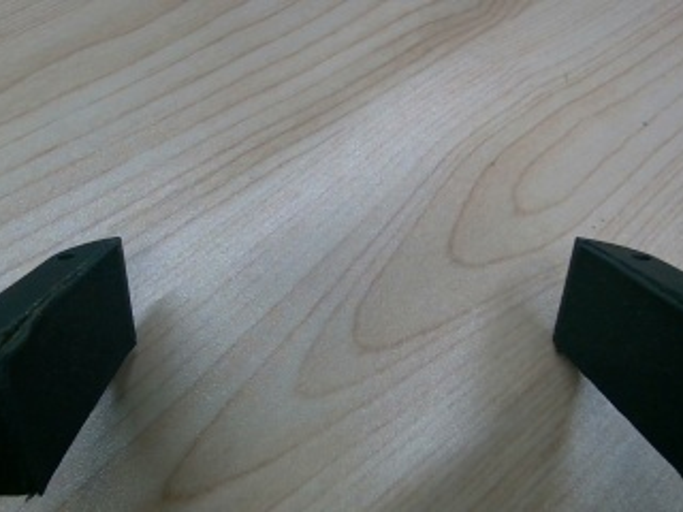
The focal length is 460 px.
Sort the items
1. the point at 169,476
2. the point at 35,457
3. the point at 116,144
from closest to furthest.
1. the point at 35,457
2. the point at 169,476
3. the point at 116,144

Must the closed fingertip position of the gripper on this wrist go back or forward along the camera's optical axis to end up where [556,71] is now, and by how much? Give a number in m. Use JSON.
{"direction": "forward", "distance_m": 0.024}

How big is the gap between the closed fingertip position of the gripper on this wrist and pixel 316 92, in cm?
5.4

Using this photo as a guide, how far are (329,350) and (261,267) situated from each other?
24 mm

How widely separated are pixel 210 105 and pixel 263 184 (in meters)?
0.03

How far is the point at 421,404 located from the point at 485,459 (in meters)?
0.01

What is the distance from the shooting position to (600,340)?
83mm

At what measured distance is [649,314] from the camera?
0.239 feet

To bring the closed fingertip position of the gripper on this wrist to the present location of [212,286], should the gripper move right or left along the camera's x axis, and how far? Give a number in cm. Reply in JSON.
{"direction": "left", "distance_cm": 3.0}

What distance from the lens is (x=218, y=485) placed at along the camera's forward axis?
8.5 centimetres

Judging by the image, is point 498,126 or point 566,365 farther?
point 498,126

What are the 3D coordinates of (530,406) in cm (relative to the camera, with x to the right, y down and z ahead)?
(3.7, 3.0, 9.5)

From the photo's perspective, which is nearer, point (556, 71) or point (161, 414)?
point (161, 414)

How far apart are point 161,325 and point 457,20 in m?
0.12

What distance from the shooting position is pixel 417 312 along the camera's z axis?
0.10 metres

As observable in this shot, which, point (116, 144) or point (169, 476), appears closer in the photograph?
point (169, 476)

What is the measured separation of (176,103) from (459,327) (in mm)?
92

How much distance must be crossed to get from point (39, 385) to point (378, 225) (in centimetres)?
7.5

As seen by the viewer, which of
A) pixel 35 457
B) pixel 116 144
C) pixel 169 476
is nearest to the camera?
pixel 35 457

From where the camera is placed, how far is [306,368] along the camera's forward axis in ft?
0.31

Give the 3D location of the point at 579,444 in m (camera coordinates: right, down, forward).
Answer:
(0.046, 0.036, 0.092)

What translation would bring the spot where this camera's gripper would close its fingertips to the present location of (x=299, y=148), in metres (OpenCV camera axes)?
(-0.012, -0.035, 0.004)

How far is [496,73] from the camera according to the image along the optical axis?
135 millimetres

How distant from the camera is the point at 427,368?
3.79 inches

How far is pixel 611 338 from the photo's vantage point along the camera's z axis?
8.0cm

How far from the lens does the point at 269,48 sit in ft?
0.44

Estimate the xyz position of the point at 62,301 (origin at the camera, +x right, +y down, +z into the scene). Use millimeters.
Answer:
(-40, 7, 64)
